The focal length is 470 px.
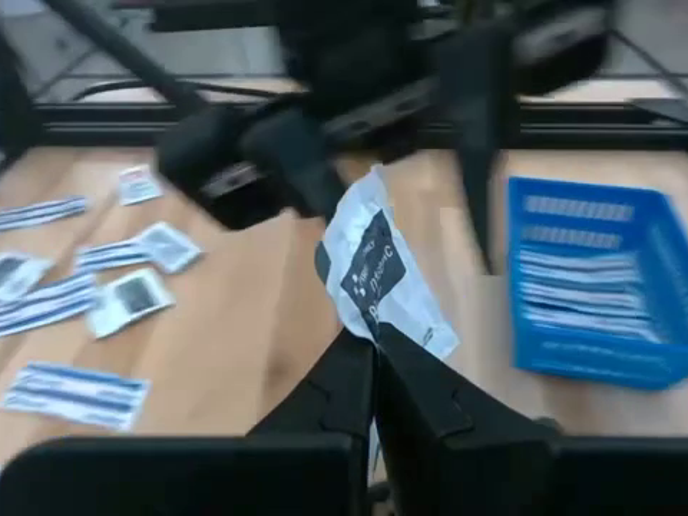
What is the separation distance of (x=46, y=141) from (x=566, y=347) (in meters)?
0.567

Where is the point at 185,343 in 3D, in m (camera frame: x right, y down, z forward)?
(-0.111, 0.060, 0.321)

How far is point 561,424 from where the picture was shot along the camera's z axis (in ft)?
0.907

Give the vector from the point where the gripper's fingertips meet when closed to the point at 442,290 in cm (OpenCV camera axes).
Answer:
(6.8, 0.6, 24.6)

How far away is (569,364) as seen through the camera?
0.934ft

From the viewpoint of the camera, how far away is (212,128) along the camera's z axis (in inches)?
7.21

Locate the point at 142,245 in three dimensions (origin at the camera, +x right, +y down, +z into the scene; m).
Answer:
(-0.174, -0.010, 0.394)

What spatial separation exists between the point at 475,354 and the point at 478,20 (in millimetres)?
218

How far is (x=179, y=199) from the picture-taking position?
44.5 centimetres

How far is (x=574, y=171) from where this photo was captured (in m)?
0.475

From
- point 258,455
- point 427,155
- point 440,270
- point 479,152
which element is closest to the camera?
point 258,455

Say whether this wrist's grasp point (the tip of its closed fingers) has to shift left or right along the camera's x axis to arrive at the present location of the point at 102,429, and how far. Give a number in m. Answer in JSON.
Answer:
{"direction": "left", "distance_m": 0.152}

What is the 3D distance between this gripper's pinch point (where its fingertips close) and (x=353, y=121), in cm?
11.0

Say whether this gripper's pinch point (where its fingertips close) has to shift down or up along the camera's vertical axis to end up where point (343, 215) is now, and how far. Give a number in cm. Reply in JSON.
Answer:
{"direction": "up", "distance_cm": 2.8}

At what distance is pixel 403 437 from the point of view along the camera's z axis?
77 mm

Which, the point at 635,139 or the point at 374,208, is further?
the point at 635,139

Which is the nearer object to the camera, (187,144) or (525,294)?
(187,144)

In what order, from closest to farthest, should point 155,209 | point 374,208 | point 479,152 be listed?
point 374,208
point 479,152
point 155,209

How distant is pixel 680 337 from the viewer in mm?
290

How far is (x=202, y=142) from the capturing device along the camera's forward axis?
0.185 m

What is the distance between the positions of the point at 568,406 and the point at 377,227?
23.4cm

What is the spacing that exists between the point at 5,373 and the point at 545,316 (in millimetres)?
371

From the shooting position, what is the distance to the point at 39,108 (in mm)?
518

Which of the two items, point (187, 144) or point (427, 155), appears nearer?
point (187, 144)

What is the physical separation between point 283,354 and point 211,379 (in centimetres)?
4.9

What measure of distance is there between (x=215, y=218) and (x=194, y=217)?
0.723 feet

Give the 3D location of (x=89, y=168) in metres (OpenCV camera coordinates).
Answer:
(-0.274, -0.096, 0.489)
